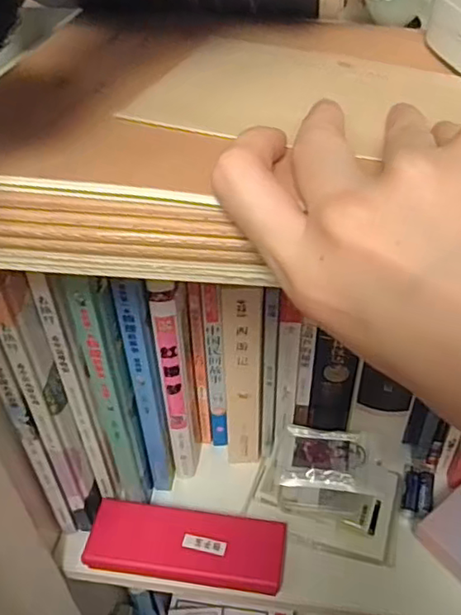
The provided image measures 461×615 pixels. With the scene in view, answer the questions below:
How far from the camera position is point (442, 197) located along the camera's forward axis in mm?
137

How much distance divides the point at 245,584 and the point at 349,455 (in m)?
0.14

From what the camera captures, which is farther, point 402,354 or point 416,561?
point 416,561

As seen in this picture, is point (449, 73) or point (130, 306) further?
point (130, 306)

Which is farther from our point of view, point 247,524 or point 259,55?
point 247,524

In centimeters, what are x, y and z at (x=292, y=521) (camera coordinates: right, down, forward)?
(5.8, 19.3, 52.8)

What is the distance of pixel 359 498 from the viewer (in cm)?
52.4

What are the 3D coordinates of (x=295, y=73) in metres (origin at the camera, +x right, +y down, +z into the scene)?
(0.030, -0.106, 0.261)

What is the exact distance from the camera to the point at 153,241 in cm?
19.8

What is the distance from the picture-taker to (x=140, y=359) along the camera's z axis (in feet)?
1.43

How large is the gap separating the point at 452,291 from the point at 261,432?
0.44 metres

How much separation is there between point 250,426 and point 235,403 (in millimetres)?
41

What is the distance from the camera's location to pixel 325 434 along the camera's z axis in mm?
533

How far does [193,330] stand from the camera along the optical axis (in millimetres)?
486

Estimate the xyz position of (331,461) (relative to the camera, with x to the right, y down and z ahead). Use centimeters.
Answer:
(9.1, 13.6, 51.1)

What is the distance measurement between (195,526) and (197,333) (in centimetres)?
16.4

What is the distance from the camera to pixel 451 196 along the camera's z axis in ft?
0.45

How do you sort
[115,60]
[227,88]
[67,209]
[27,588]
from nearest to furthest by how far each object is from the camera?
[67,209], [227,88], [115,60], [27,588]

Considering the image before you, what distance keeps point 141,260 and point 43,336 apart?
21.2 centimetres

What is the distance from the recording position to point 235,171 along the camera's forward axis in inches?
6.56

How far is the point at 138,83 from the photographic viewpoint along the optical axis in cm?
25.9

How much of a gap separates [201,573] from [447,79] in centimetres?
40.9

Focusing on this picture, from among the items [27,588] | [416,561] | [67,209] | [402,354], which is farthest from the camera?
[416,561]
